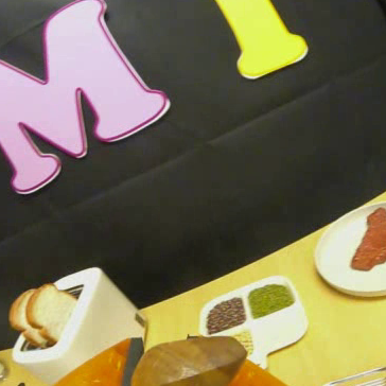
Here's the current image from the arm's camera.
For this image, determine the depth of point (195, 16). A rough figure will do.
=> 58cm.
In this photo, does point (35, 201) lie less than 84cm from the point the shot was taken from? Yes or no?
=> Yes.
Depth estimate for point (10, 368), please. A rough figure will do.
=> 60cm.
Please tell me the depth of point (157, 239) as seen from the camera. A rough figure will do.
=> 69cm.
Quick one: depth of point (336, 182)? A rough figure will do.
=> 74cm.
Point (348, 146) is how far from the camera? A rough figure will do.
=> 72cm.
